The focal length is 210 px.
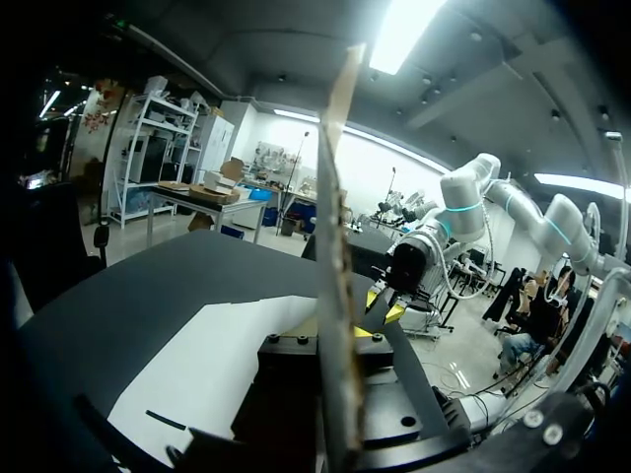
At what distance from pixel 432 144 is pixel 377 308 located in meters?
4.964

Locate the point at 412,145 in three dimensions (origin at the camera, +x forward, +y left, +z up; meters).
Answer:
(4.079, -2.014, 2.262)

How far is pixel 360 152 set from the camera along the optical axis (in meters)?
4.541

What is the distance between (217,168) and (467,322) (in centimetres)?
519.7

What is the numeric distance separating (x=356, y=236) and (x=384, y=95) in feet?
11.212

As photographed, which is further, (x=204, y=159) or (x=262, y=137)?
(x=262, y=137)

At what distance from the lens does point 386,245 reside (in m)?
1.488

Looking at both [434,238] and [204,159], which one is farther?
[204,159]

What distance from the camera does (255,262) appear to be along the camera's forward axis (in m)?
0.583

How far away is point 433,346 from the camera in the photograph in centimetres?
161.0

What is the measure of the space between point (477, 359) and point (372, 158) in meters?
4.530

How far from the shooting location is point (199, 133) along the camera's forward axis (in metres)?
2.816

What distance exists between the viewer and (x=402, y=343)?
1.310 feet

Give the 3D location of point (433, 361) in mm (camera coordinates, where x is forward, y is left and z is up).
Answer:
(1398, -932, -1010)

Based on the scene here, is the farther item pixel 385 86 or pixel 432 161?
pixel 432 161

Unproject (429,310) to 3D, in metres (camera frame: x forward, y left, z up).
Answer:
(1.632, -0.941, -0.605)

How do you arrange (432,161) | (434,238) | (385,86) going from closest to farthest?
(434,238)
(385,86)
(432,161)

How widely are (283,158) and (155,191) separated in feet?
12.231

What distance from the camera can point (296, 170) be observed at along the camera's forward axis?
461.2 cm

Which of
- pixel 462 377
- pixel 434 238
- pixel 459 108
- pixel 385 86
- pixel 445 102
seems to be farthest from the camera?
pixel 385 86

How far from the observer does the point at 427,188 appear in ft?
15.719

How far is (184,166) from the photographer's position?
2.727 metres

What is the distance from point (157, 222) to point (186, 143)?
4.279 feet
